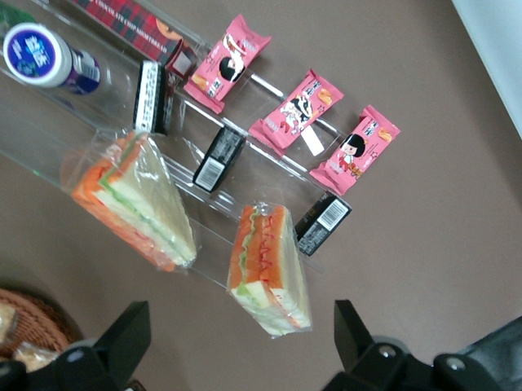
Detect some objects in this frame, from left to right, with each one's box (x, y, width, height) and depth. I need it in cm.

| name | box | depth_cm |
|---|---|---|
| brown wicker basket | [0, 288, 76, 70] | 48.4 |
| clear plastic tray | [0, 0, 345, 285] | 47.8 |
| white-lidded purple bottle | [3, 23, 99, 71] | 29.6 |
| red plaid box | [71, 0, 126, 77] | 35.3 |
| wrapped sandwich | [72, 133, 125, 138] | 23.5 |
| small black box | [133, 60, 42, 74] | 33.1 |
| pink snack packet | [184, 15, 88, 99] | 40.2 |
| small black box | [192, 126, 54, 66] | 33.8 |
| wrapped sandwich | [228, 205, 84, 132] | 24.6 |
| pink snack packet | [250, 69, 93, 87] | 40.6 |
| small black box | [295, 191, 57, 65] | 35.0 |
| pink snack packet | [310, 106, 90, 90] | 41.3 |

